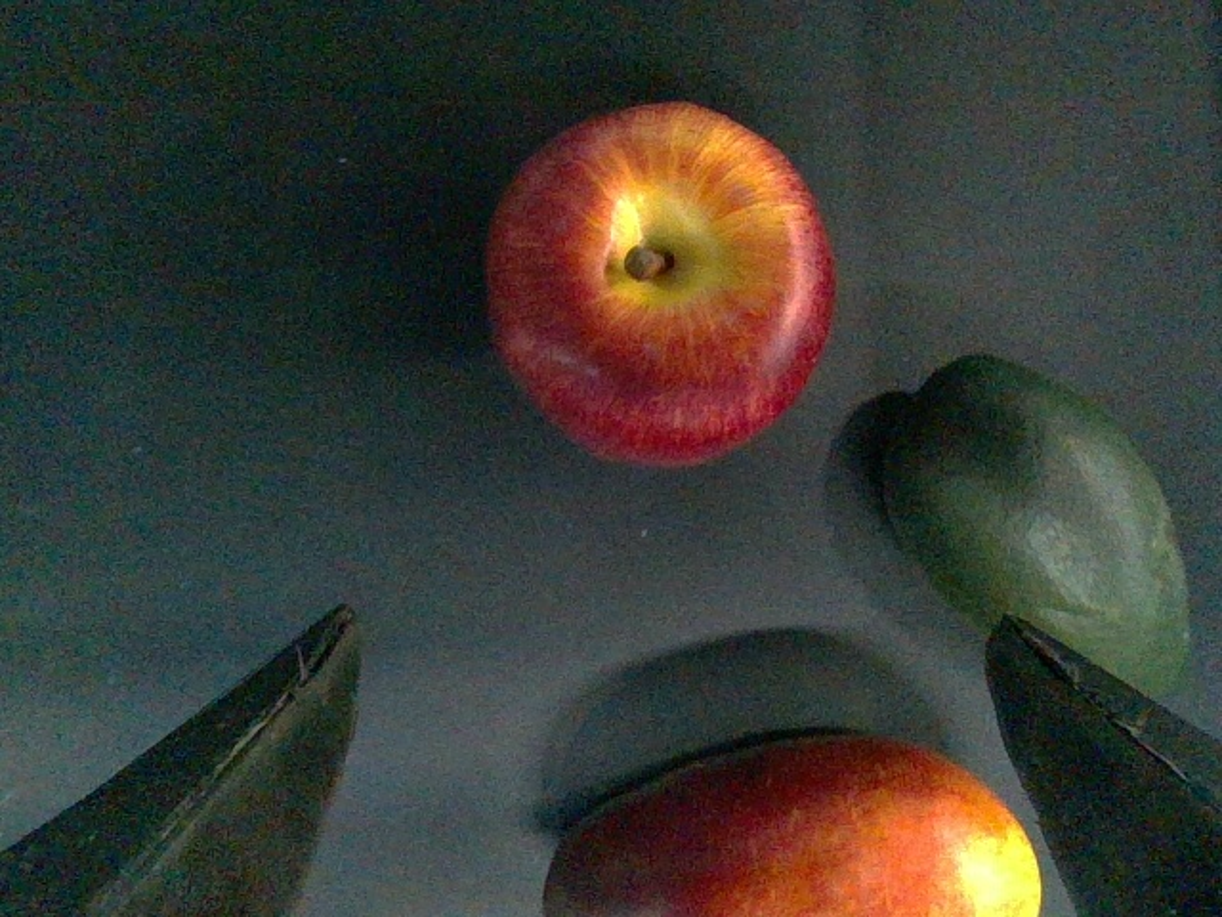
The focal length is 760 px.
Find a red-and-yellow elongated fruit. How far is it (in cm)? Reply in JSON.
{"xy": [802, 831], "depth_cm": 17.5}
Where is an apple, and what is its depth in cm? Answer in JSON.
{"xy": [659, 281], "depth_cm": 15.6}
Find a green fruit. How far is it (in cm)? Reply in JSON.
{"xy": [1041, 509], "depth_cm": 17.5}
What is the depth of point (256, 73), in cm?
21.4
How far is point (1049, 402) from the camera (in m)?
0.18
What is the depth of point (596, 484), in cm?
21.3
